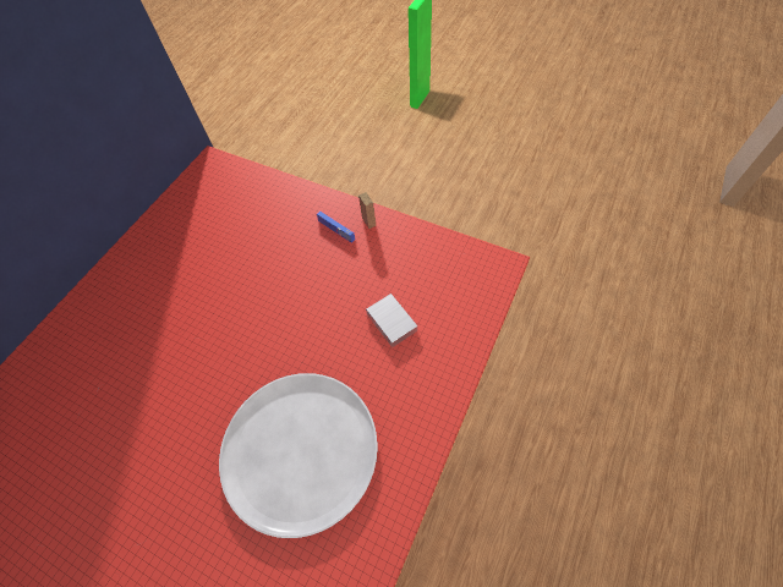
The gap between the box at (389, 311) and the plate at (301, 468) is 3.5 inches.
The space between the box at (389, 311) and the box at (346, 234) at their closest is 5.1 inches.
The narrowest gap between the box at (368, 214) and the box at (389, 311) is 5.7 inches.
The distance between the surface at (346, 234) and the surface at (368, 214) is 1.9 inches.
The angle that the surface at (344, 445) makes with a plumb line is 90°.
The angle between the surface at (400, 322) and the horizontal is 0°.
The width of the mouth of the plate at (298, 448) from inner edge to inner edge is 8.0 inches.
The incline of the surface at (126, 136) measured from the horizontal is 90°.
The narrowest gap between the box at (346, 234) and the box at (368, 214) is 1.2 inches.
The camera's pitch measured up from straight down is 30°.
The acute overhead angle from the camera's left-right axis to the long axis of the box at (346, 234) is 39°.
